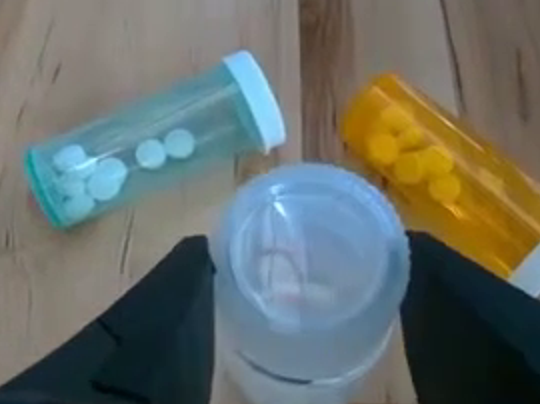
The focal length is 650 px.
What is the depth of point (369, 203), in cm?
10.3
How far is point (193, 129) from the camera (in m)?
0.170
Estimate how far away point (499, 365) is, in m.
0.068
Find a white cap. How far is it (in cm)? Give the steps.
Location: (243, 67)
Edges: (238, 53), (279, 144)
Apparent size = √((279 − 238)² + (144 − 53)²) = 100 px
Real size ≈ 2.5 cm
Distance = focal length × real size / apparent size = 650 × 2.5 / 100 = 16.2 cm
